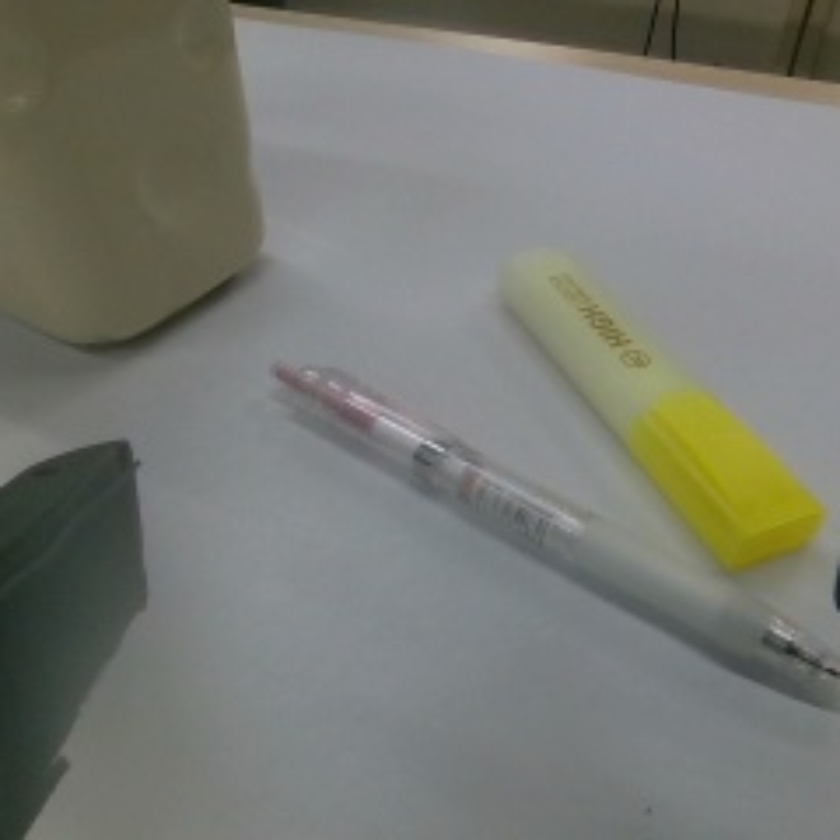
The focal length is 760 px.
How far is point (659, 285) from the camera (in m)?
0.24
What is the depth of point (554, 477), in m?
0.18
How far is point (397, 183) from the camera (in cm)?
30.5
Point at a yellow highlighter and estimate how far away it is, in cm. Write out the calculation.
Pixel: (656, 404)
Edges: (620, 439), (689, 374)
Size in the image = sqrt((689 - 620)^2 + (439 - 374)^2) = 95 px
True size: about 2.3 cm
Depth = focal length * true size / size in the image = 760 * 2.3 / 95 = 18.4 cm
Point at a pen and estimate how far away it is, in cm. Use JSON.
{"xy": [554, 526], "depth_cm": 16.1}
